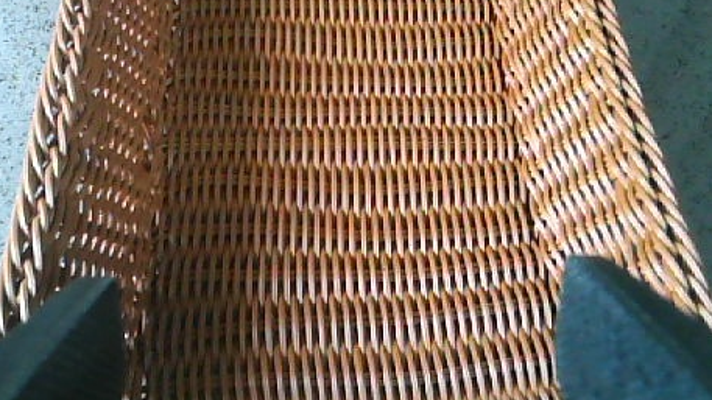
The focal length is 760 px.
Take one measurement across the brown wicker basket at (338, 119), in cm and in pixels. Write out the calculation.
Physical span ≈ 24.0 cm
Opposite edges: (25, 171), (664, 171)
Span in the image = 664 − 25 = 639 px
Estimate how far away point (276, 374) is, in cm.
29.8
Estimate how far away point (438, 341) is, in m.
0.307
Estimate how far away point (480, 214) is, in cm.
34.3
